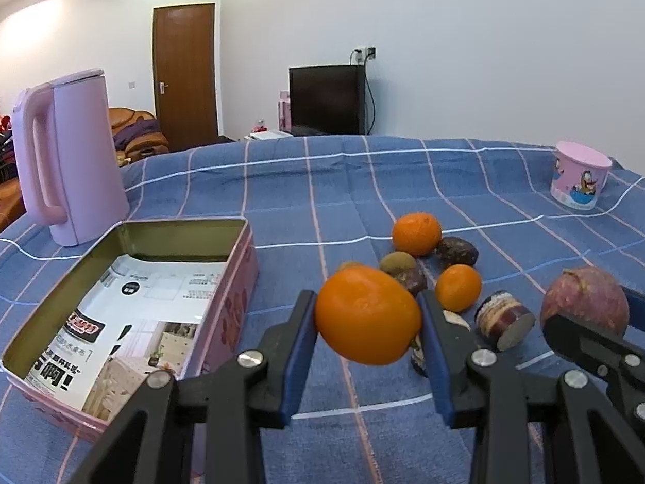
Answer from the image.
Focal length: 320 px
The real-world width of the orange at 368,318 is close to 37mm.
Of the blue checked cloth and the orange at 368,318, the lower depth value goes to the orange.
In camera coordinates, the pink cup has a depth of 387mm.
